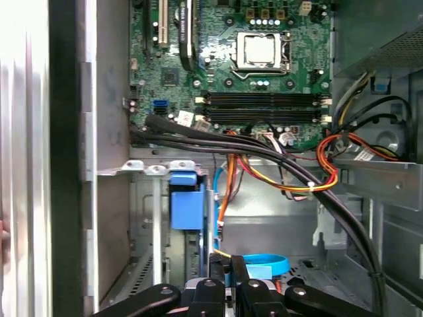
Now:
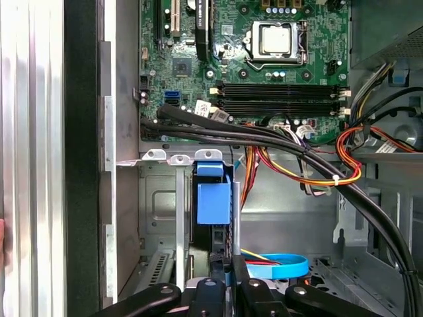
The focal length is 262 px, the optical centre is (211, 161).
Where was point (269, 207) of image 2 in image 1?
[255, 211]
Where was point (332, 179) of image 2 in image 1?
[308, 185]
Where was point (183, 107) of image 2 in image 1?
[170, 116]
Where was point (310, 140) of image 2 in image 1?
[294, 147]
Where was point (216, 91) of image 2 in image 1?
[201, 100]
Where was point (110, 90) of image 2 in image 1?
[90, 106]
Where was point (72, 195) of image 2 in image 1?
[55, 202]
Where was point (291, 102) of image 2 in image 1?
[274, 110]
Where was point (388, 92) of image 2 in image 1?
[369, 99]
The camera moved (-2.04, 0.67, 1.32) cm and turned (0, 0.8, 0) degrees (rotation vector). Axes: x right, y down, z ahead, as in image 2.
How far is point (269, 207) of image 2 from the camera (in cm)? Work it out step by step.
Match in image 1: (255, 211)
Lens distortion: small
Corrected for the turn = (255, 211) rotated by (0, -0.8, 0) degrees = (251, 211)
Disparity in x = 251 - 269 = -18 px
Pixels from centre = 251 - 211 = 40 px
Depth = (focal length · move right - pixels from centre · move ahead) / disparity = (262 · (-2.04) - 40 · 1.32) / (-18) = (-534.48 - 52.8) / (-18) = -587.28 / (-18) = 32.6 cm
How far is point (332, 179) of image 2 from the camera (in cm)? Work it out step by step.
Match in image 1: (308, 185)
Lens distortion: small
Corrected for the turn = (308, 185) rotated by (0, -0.8, 0) degrees = (304, 185)
Disparity in x = 304 - 332 = -28 px
Pixels from centre = 304 - 211 = 93 px
Depth = (focal length · move right - pixels from centre · move ahead) / disparity = (262 · (-2.04) - 93 · 1.32) / (-28) = (-534.48 - 122.76) / (-28) = -657.24 / (-28) = 23.5 cm
